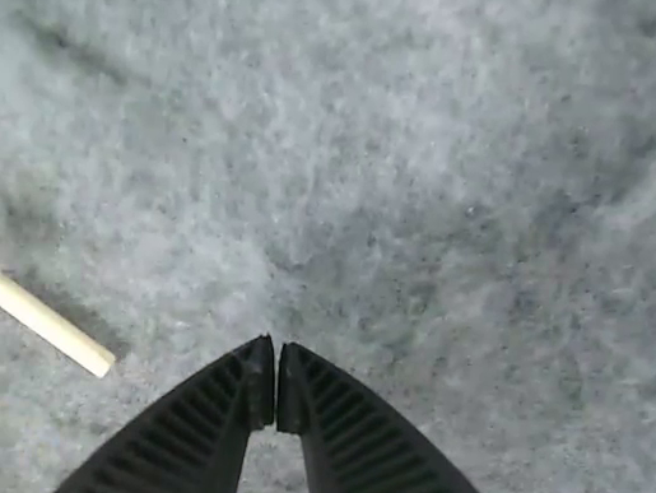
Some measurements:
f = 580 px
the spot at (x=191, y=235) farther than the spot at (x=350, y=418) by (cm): 2
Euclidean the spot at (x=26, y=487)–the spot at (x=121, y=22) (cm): 11
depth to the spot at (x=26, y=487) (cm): 13
